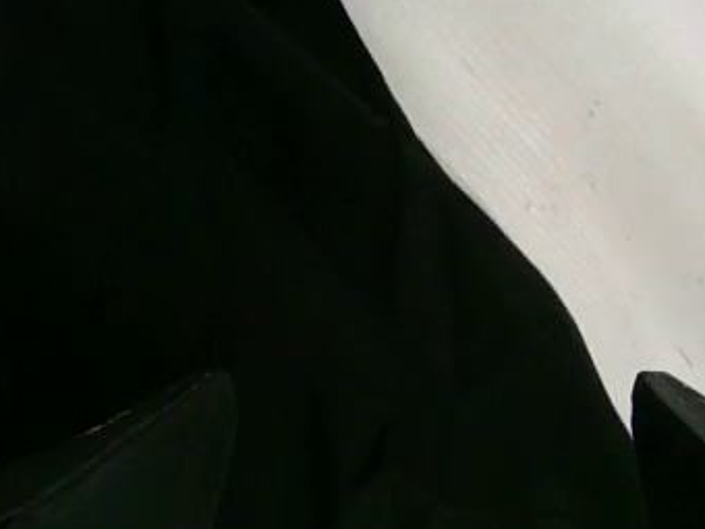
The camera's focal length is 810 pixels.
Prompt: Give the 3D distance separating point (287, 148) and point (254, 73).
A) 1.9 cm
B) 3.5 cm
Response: A

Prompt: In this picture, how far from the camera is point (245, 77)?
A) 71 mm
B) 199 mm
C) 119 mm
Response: B

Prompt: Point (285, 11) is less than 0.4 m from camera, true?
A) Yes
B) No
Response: A

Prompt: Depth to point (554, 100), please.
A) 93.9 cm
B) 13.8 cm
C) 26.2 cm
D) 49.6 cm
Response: C

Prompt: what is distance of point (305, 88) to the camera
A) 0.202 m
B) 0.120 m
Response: A

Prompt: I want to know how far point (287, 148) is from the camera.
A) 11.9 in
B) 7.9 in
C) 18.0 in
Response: B

